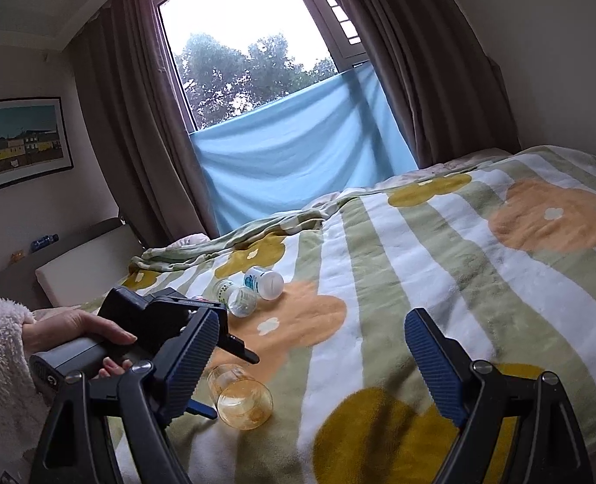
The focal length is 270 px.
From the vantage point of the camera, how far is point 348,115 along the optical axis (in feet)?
3.925

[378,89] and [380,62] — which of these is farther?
[378,89]

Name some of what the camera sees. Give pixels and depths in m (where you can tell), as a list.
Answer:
- blue cloth (301,152): 1.285 m
- blanket (440,257): 0.392 m
- headboard shelf (27,265)

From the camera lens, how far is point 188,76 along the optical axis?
1239mm

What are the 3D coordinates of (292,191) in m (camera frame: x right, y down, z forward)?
(-0.030, -0.252, 1.343)

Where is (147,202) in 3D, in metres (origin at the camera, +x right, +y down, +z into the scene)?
(-0.828, -0.214, 1.300)

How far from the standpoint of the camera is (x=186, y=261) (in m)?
0.981

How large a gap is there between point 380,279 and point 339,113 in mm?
1044

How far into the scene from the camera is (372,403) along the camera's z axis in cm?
20.1

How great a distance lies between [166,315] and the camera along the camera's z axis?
0.223m

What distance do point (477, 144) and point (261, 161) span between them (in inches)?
41.86

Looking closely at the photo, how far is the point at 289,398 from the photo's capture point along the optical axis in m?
0.256

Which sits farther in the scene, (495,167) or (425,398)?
(495,167)

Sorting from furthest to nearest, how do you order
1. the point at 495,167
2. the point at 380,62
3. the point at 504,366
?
the point at 380,62 → the point at 495,167 → the point at 504,366

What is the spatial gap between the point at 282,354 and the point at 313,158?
43.54 inches

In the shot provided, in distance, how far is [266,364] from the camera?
1.091 ft

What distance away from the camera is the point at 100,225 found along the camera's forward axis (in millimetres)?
1177

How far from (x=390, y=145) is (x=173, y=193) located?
108.7cm
